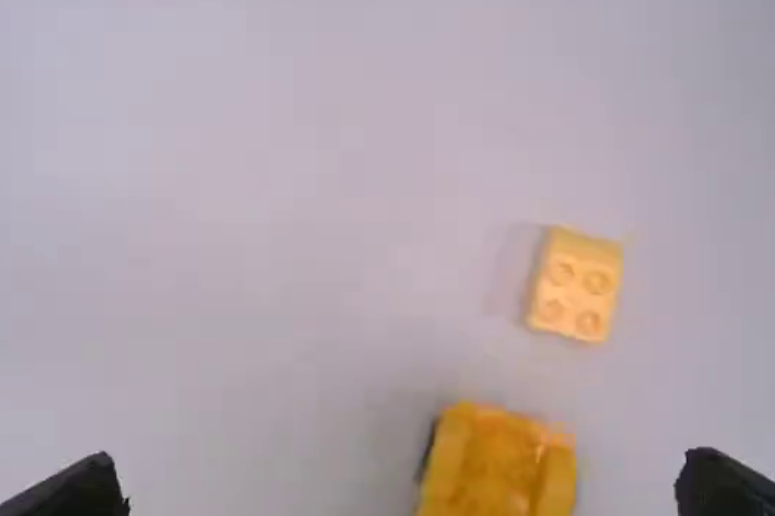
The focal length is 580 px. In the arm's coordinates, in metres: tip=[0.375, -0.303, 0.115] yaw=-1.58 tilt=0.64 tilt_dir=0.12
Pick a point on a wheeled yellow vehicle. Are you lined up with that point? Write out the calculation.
Wheeled yellow vehicle: pixel (491, 497)
Going straight down, the gripper lands at: (434, 422)
Error right in the image ≈ 0.020 m
Error up in the image ≈ -0.026 m
Image right, in the arm's axes = (cos(yaw), sin(yaw)) = (cos(-1.58), sin(-1.58)) = (-0.009, -1.000)
Image up, in the arm's axes = (-sin(yaw), cos(yaw)) = (1.000, -0.009)
Move = error right × image right + error up × image up = 0.020 × (-0.009, -1.000) + (-0.026) × (1.000, -0.009) = (-0.026, -0.020) m
Target = tip + move = (0.375, -0.303) + (-0.026, -0.020) = (0.349, -0.323) m
Length of the move = √((-0.026)² + (-0.020)²) = 0.033 m
Lined up (within 0.02 m)? 0.033 ≥ 0.02, so no
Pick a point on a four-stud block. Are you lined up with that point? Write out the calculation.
Four-stud block: pixel (575, 285)
Going straight down, the gripper lands at: (434, 422)
Error right in the image ≈ 0.055 m
Error up in the image ≈ 0.052 m
Image right, in the arm's axes = (cos(yaw), sin(yaw)) = (cos(-1.58), sin(-1.58)) = (-0.009, -1.000)
Image up, in the arm's axes = (-sin(yaw), cos(yaw)) = (1.000, -0.009)
Move = error right × image right + error up × image up = 0.055 × (-0.009, -1.000) + 0.052 × (1.000, -0.009) = (0.052, -0.055) m
Target = tip + move = (0.375, -0.303) + (0.052, -0.055) = (0.427, -0.358) m
Length of the move = √(0.052² + (-0.055)²) = 0.076 m
Lined up (within 0.02 m)? 0.076 ≥ 0.02, so no
